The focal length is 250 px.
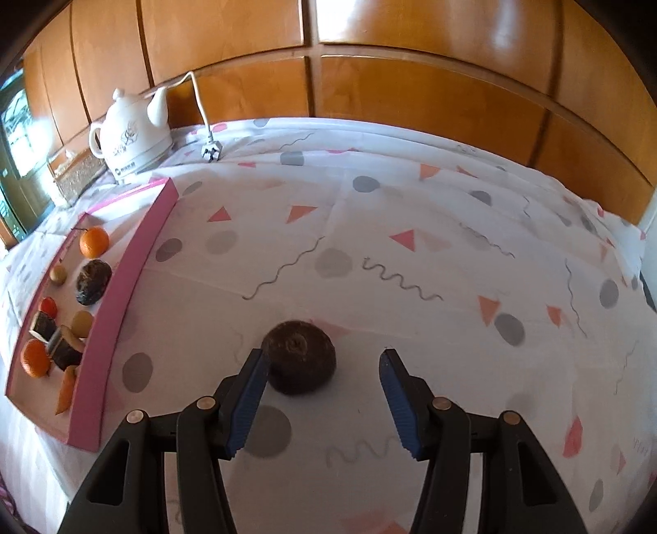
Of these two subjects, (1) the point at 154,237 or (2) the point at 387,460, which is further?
(1) the point at 154,237

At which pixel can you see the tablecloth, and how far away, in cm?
[411,230], 21.8 cm

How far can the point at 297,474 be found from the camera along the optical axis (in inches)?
4.12

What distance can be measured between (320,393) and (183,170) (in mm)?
336

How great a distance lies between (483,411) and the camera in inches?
4.67

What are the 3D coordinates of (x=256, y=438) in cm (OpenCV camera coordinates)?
(-3.6, 8.3, 11.7)

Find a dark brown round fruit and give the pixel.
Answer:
(300,356)

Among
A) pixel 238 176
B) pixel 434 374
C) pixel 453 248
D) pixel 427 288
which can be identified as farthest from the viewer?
pixel 238 176

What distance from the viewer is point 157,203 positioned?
21.5 cm

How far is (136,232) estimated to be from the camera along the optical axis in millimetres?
182

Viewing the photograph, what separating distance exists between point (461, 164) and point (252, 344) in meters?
0.346

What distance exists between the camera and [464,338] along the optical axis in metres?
0.151

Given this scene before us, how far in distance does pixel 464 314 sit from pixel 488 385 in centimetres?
5.5

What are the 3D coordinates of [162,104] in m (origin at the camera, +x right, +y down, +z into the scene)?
(-0.287, -0.326, 0.296)

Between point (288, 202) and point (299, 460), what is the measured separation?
0.733 ft

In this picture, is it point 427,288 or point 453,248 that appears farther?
point 453,248

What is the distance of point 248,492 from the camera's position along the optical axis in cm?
9.6

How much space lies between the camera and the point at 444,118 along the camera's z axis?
29.0 cm

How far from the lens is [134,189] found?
0.815 feet
